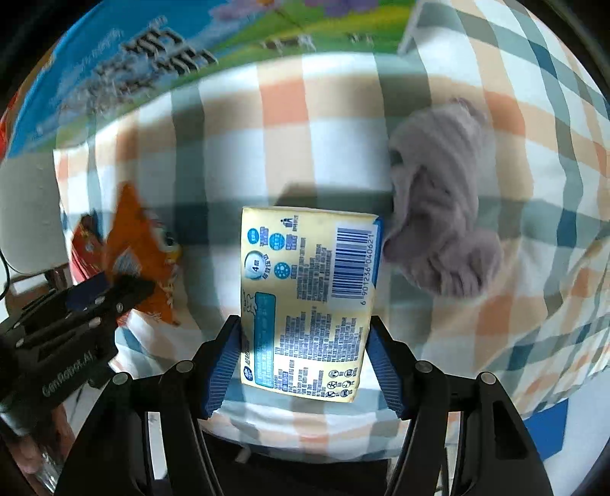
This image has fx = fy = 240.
depth to the orange bag @ (141, 260) - 0.120 m
nearer the camera, the surface at (445, 342) or the yellow tissue pack @ (309, 294) - The yellow tissue pack @ (309, 294)
closer to viewer the crumpled mauve cloth @ (439, 214) vs the surface at (419, 406) - The surface at (419, 406)
